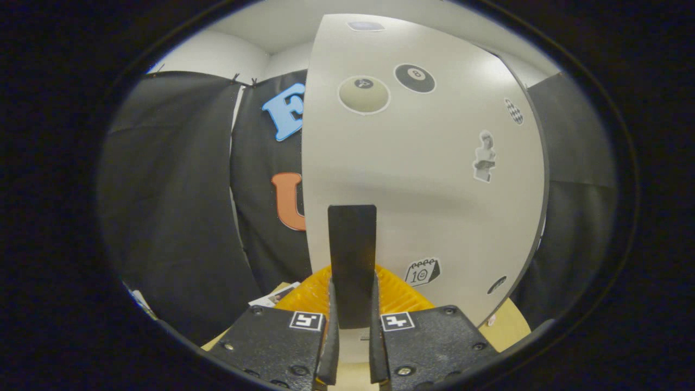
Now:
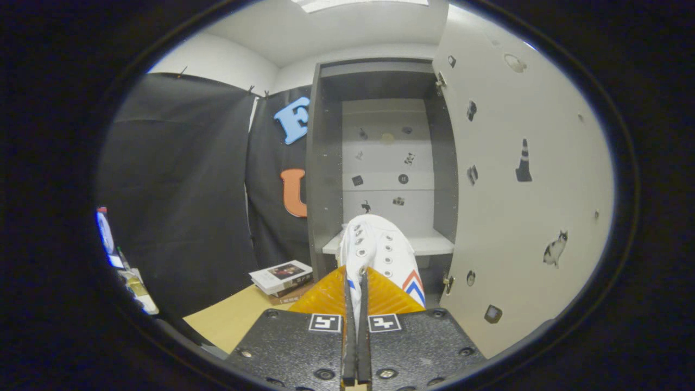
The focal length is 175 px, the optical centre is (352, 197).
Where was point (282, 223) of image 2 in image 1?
[278, 237]
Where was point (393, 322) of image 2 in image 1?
on the gripper
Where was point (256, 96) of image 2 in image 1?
[241, 85]
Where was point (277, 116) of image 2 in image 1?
[266, 107]
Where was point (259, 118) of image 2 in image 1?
[244, 111]
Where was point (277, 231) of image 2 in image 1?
[273, 245]
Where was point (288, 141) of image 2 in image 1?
[279, 137]
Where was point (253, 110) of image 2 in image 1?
[237, 101]
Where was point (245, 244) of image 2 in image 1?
[239, 258]
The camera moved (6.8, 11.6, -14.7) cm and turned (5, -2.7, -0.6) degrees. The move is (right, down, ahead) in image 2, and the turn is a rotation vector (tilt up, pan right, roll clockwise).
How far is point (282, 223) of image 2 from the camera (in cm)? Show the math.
Match in image 1: (278, 237)
Lens distortion: too large to triangulate
Depth ≈ 92.1 cm
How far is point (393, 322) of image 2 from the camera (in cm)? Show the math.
Match in image 1: it moves with the camera, so can't triangulate
Depth ≈ 6.0 cm
